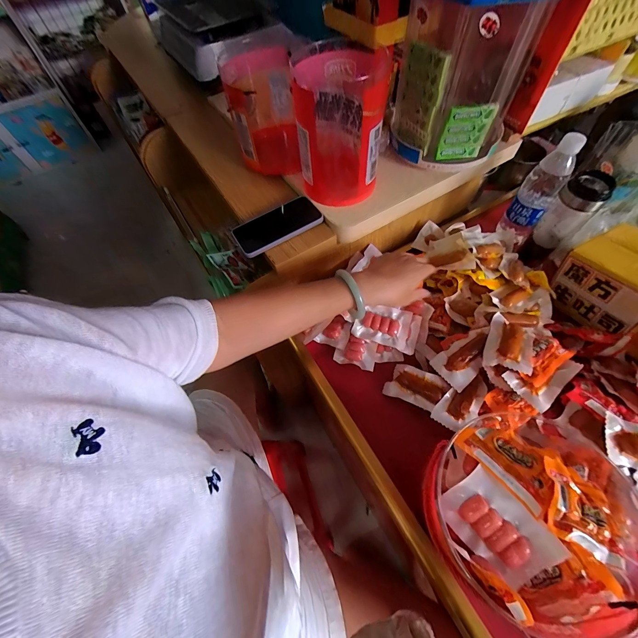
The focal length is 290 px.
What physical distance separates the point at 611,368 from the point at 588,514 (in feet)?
0.915

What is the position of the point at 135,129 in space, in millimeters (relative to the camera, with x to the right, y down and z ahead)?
(-672, -695, 1057)

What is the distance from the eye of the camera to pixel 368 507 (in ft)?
3.254

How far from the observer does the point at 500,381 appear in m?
0.415

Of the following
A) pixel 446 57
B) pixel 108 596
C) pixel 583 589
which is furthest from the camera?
pixel 446 57

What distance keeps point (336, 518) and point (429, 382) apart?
82.0 cm

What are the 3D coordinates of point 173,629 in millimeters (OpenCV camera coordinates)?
(-97, 206, 191)

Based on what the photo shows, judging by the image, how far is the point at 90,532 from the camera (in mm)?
180

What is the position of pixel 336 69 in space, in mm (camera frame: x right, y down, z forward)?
(28, -398, 460)

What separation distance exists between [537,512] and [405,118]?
0.614m

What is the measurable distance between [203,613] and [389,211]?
550 millimetres

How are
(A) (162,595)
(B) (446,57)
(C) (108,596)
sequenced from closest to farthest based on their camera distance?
(C) (108,596) < (A) (162,595) < (B) (446,57)

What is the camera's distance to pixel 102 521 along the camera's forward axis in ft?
0.613

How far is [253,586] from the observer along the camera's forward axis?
0.881 feet

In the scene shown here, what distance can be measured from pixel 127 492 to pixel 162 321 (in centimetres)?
15.5

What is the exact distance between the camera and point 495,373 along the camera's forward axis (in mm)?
419

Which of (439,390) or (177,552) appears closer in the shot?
(177,552)

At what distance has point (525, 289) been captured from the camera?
49.5 centimetres

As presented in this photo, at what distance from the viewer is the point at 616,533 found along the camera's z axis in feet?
0.846

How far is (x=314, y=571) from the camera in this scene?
49.0 centimetres

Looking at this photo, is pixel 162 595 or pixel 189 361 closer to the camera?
pixel 162 595

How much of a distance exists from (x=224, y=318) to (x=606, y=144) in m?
0.891
